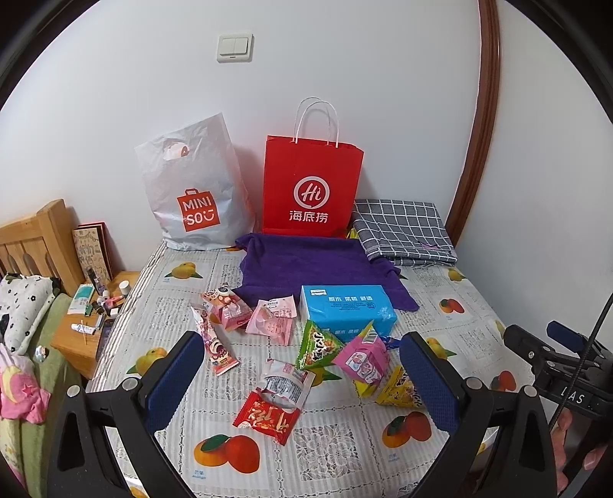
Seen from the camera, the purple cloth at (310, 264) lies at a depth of 56cm.
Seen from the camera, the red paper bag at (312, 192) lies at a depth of 54cm.
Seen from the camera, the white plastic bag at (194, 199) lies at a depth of 48cm.
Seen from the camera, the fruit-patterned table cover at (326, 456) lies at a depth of 22cm.
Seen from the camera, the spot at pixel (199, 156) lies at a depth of 40cm.
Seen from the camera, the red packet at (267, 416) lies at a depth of 24cm.
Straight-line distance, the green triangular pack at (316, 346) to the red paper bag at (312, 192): 37cm.
